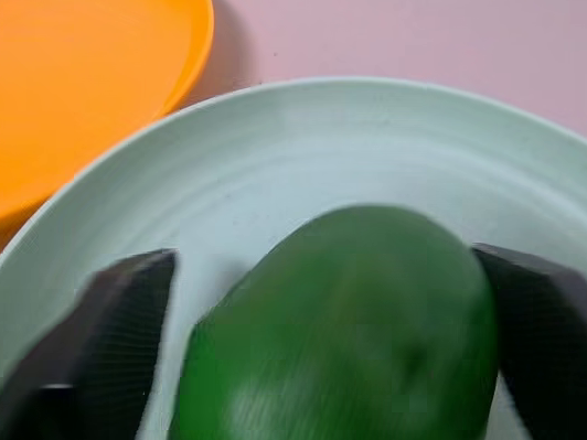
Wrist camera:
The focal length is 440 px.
At what distance from the camera does the round green fruit at (341, 356) appear?
Answer:
approx. 0.066 metres
Camera distance of the spot at (46, 228)?
Answer:
approx. 0.109 metres
What's the camera depth reading for the pale mint green plate at (374, 137)?
Answer:
approx. 0.149 metres
The spot at (204, 387) or the spot at (149, 225), which one's closer?
Answer:
the spot at (204, 387)
